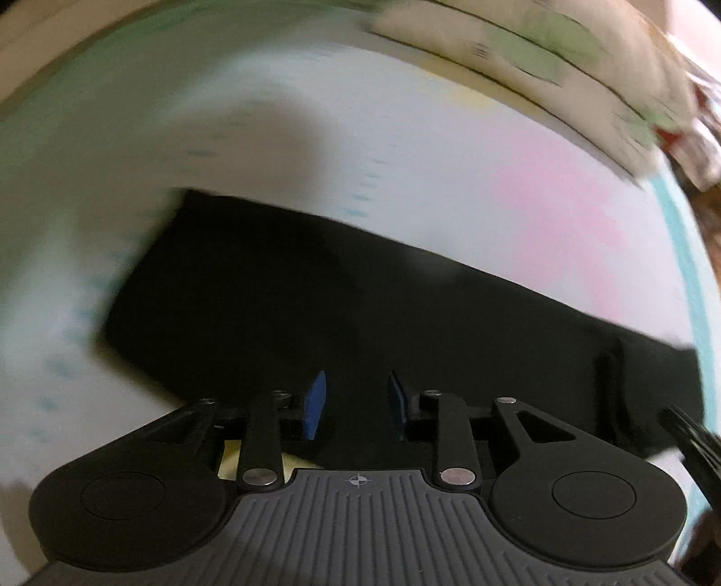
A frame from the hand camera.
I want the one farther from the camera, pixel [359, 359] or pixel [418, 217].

pixel [418, 217]

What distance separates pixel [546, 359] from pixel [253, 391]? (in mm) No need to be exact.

217

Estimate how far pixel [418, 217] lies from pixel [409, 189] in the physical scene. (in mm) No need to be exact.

34

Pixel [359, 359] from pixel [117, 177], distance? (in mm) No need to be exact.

269

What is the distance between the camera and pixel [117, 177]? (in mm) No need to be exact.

237

